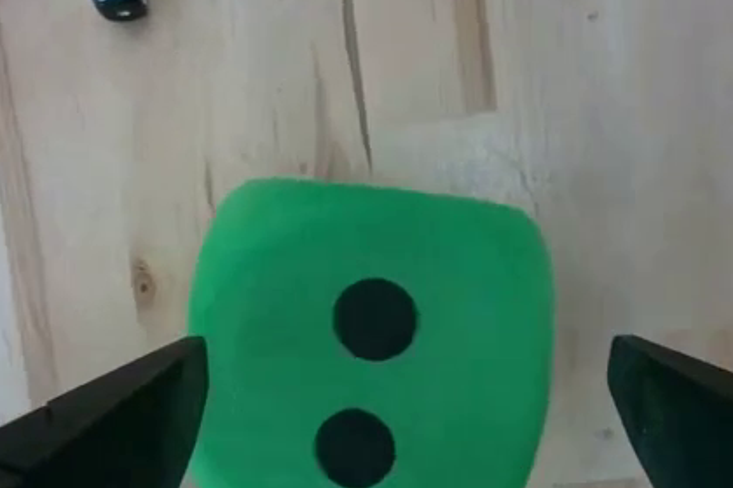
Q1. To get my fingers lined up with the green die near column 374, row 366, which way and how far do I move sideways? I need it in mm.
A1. left: 7

